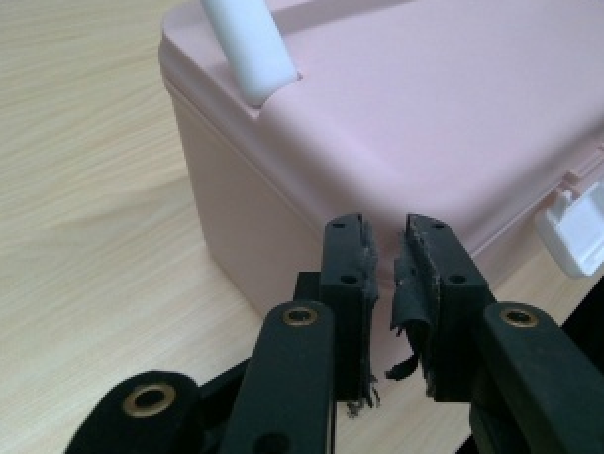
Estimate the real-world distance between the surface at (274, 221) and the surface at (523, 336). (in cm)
11.7
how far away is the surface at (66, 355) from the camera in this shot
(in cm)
23.9
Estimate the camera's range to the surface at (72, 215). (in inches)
11.9
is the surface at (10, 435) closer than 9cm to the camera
no
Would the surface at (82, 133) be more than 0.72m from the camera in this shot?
no
